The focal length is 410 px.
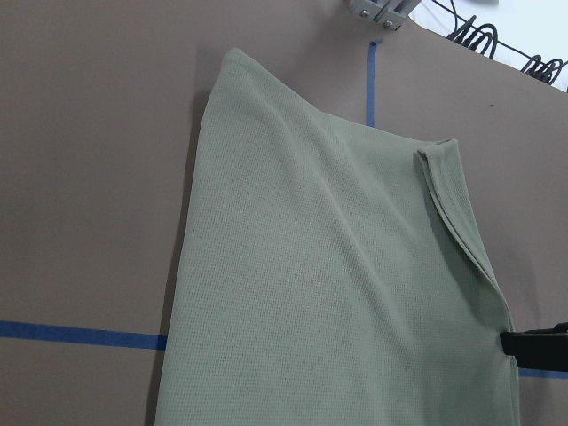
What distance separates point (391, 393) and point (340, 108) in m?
0.278

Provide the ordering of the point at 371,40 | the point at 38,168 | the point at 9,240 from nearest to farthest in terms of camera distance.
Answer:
the point at 9,240, the point at 38,168, the point at 371,40

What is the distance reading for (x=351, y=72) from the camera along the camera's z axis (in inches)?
17.78

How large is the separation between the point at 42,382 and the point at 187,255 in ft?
0.407

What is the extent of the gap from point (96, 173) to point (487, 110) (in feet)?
1.539

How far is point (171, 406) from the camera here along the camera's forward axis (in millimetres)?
282

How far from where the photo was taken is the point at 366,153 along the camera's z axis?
1.383 feet

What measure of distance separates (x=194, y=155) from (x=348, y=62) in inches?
8.46

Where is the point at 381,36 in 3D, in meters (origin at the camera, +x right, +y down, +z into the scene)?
(0.114, -0.211, 0.487)

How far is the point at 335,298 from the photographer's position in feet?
1.180

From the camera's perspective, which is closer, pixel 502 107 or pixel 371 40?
pixel 371 40

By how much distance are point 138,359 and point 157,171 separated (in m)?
0.143

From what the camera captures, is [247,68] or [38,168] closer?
[38,168]

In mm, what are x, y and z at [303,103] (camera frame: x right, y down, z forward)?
(18, -108, 399)

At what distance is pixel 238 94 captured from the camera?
1.201ft

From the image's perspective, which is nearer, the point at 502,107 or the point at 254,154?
the point at 254,154

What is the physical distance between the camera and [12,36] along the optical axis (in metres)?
0.318

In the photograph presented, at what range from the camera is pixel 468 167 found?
19.07 inches

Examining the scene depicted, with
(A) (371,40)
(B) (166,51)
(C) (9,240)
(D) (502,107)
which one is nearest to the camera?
(C) (9,240)

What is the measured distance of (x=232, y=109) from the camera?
364 mm

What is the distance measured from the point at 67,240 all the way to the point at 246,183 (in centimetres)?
14.4

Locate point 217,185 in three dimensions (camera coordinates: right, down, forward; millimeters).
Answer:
(-56, -25, 344)

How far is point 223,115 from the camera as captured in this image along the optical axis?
14.20 inches
